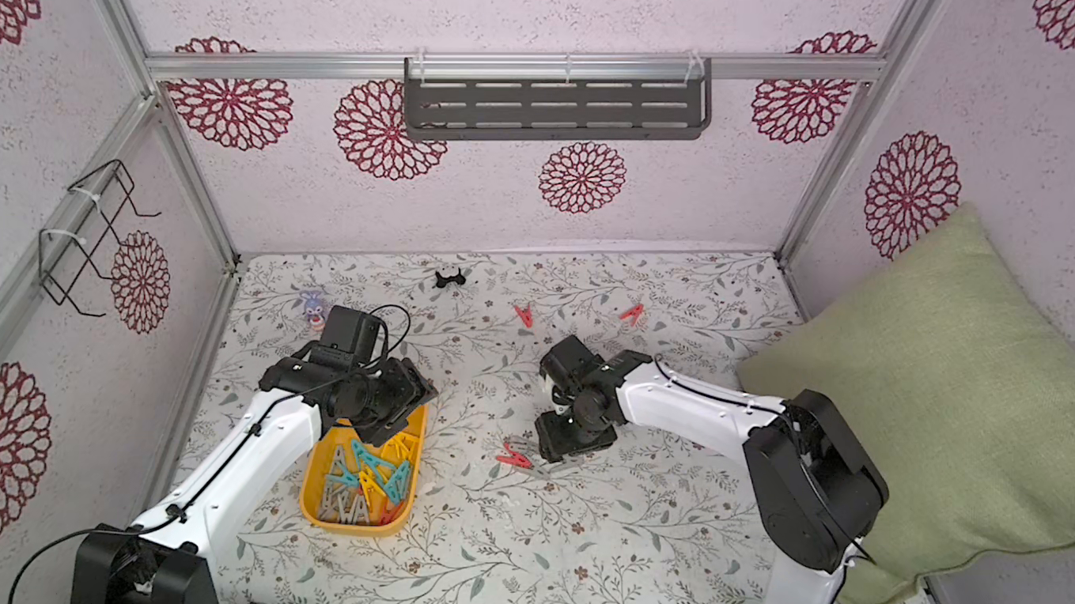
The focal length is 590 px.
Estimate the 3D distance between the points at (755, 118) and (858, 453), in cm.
73.8
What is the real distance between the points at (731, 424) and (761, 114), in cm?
73.7
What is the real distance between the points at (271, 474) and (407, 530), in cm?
40.6
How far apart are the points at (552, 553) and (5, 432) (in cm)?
71.8
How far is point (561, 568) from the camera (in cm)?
84.6
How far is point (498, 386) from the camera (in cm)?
104.0
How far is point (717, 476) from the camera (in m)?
0.932
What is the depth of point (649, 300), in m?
1.165
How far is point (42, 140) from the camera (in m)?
0.748
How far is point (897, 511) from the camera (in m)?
0.723
